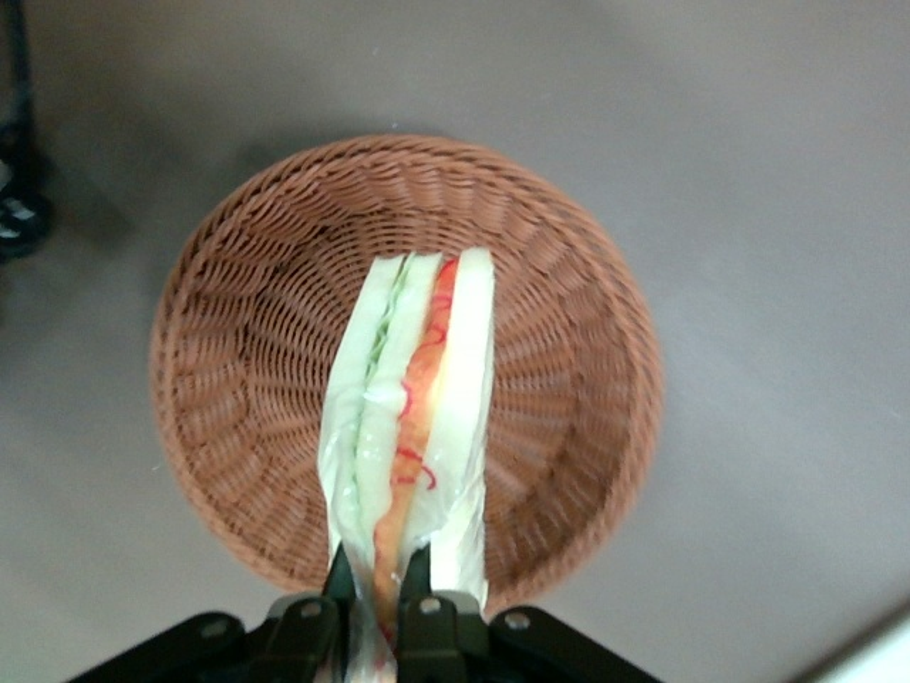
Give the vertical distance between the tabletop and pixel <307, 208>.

1.2 inches

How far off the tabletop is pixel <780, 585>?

0.0 inches

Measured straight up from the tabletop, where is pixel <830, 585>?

0.0 inches

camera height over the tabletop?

13.7 inches

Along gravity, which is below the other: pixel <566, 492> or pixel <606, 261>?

pixel <566, 492>

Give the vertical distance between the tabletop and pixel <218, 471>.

1.6 inches

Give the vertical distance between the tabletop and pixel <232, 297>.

1.0 inches

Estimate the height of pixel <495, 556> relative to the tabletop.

1.4 inches

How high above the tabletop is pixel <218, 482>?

1.6 inches

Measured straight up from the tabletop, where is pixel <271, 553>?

1.9 inches

